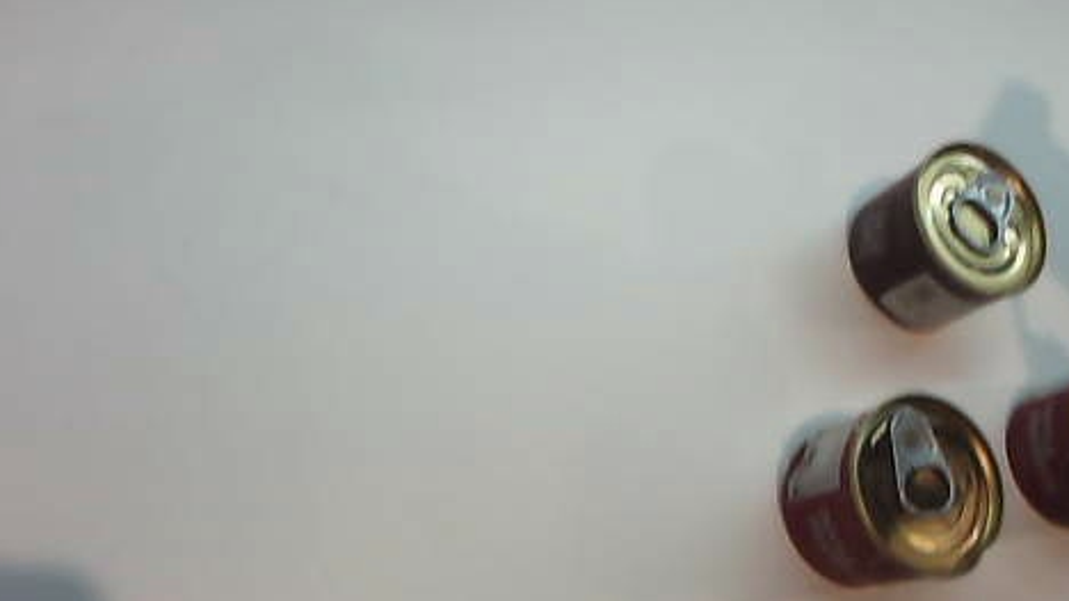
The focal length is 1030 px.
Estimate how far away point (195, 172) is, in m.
0.257
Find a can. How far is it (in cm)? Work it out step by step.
Position in the image: (949, 241)
Opposite edges: (873, 299), (1027, 185)
Size in the image = sqrt((1027 - 873)^2 + (299 - 185)^2) = 192 px
Physical size: about 6.3 cm
Distance from the camera = focal length * physical size / size in the image = 1030 * 6.3 / 192 = 33.8 cm
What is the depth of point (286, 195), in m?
0.266
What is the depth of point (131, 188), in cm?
24.9
